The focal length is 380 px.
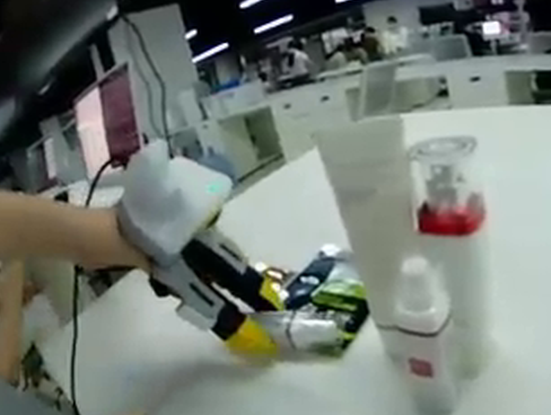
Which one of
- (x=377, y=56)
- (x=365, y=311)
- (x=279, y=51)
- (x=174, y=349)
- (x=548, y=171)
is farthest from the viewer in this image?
(x=279, y=51)

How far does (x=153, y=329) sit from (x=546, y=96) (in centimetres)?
340.5

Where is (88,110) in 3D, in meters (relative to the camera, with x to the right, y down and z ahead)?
(-0.481, -0.250, 0.849)

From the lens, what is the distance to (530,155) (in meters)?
0.547

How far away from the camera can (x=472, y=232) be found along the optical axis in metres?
0.188

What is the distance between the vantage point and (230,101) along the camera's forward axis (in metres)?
3.736

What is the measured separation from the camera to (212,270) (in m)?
0.342

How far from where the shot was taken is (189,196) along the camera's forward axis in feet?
0.873

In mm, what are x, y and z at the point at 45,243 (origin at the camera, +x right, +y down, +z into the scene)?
(-199, 22, 277)

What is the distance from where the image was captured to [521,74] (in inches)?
87.04

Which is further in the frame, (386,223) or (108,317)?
(108,317)

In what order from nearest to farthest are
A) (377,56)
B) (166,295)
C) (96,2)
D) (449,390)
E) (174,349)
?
(449,390) → (166,295) → (174,349) → (96,2) → (377,56)

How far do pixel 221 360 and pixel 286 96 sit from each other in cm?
292.1

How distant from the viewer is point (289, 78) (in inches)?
212.09

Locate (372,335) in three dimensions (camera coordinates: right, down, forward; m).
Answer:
(0.082, 0.111, 0.307)

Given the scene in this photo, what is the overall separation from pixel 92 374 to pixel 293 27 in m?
5.927

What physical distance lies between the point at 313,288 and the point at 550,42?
3.609 m

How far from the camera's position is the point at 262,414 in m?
0.268

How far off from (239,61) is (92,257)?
5.854 m

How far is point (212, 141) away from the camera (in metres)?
3.907

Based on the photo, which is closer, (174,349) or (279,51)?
(174,349)

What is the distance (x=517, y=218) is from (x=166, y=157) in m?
0.392

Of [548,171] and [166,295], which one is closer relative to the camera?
[166,295]
